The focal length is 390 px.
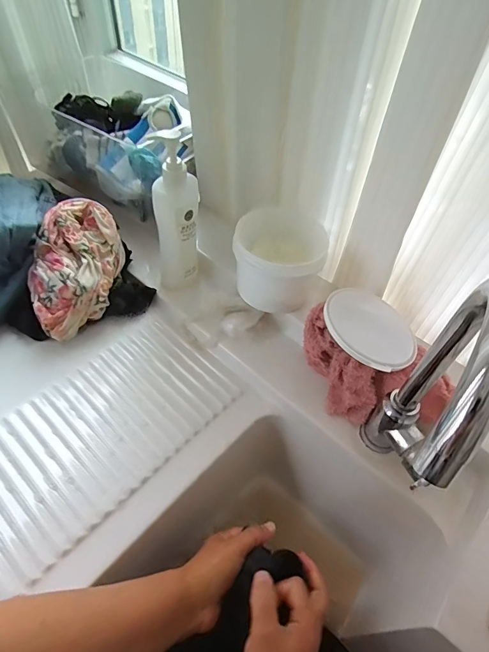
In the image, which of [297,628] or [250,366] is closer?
[297,628]

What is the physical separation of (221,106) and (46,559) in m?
0.570

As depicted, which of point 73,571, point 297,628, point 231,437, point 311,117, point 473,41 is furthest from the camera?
point 231,437

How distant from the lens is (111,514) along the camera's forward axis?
16.53 inches

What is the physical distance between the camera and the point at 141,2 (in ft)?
2.802

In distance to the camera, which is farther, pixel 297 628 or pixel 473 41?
pixel 297 628

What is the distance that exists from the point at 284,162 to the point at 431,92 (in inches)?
8.34

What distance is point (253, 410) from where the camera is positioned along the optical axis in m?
0.519

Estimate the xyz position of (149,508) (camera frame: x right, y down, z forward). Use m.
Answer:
(-0.105, 0.202, 0.432)

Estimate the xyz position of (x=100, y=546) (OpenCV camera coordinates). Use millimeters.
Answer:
(-148, 228, 403)

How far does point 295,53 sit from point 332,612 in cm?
67.6

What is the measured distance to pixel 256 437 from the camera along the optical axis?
0.529 meters

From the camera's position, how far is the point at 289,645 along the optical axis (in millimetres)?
339

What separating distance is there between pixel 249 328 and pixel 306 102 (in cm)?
28.2

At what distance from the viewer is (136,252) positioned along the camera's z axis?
2.351 ft

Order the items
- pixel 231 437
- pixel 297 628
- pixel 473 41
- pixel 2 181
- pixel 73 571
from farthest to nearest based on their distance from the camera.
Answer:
pixel 2 181, pixel 231 437, pixel 73 571, pixel 297 628, pixel 473 41

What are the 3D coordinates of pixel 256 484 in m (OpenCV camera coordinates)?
(0.018, 0.239, 0.589)

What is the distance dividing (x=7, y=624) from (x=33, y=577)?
10.1 cm

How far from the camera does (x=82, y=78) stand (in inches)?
29.84

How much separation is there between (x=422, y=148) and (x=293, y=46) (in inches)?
7.06

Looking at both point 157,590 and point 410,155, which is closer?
point 157,590

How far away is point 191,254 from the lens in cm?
58.0

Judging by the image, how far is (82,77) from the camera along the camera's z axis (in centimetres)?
75.6
